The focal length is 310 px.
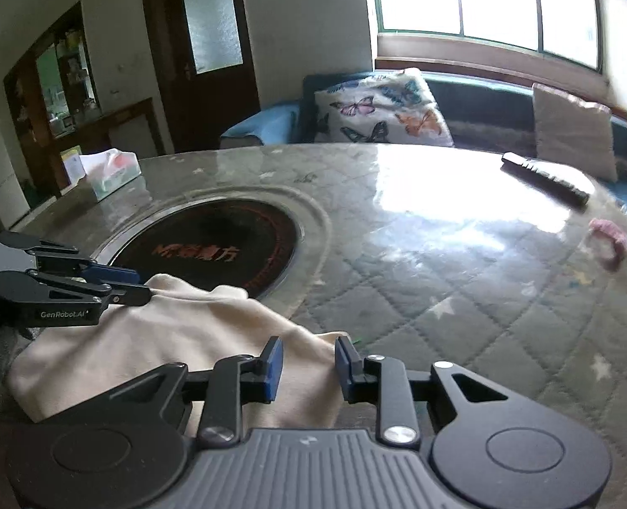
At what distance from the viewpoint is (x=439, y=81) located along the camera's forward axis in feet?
4.706

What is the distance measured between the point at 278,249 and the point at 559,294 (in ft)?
0.886

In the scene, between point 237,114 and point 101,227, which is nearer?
point 101,227

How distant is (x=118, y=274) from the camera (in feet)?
0.775

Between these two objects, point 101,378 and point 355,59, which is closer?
point 101,378

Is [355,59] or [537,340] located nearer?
[537,340]

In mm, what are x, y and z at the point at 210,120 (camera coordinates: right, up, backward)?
(-829, 1102, -2268)

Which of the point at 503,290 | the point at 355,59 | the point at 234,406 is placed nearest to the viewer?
the point at 234,406

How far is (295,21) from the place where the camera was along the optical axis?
154.6 cm

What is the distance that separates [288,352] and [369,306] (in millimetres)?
92

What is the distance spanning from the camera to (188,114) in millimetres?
2321

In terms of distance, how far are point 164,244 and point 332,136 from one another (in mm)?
1257

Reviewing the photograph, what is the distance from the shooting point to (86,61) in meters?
2.111

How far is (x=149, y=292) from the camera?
239 mm

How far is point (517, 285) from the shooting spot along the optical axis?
8.81 inches

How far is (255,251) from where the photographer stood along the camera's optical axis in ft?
1.001

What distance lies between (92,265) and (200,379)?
210 millimetres

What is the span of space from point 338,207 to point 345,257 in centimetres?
9.3

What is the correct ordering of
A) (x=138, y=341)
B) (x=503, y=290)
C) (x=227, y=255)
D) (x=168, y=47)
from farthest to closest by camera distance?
(x=168, y=47), (x=227, y=255), (x=503, y=290), (x=138, y=341)

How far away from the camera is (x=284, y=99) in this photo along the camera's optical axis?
6.168ft

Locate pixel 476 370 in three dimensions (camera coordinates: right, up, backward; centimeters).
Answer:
(10.6, -7.4, -17.0)

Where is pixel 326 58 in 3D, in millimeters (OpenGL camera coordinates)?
(88, 1231, -1663)

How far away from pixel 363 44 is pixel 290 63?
1.600ft
